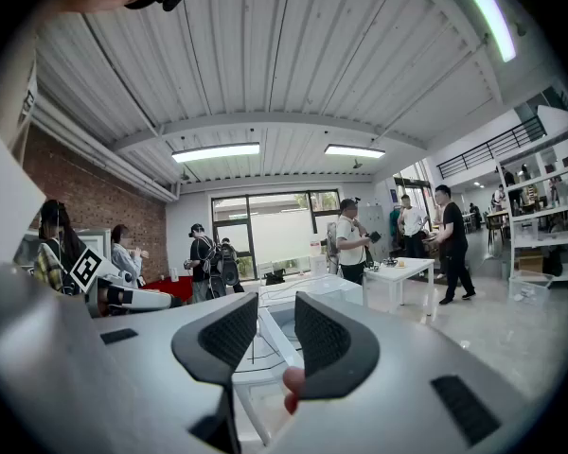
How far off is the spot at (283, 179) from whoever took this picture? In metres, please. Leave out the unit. 3.44
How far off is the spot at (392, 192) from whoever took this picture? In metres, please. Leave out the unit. 3.99
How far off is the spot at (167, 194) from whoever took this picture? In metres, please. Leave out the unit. 2.42
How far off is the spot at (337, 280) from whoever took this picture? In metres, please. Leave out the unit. 0.70
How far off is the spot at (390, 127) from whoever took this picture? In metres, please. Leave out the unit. 1.67
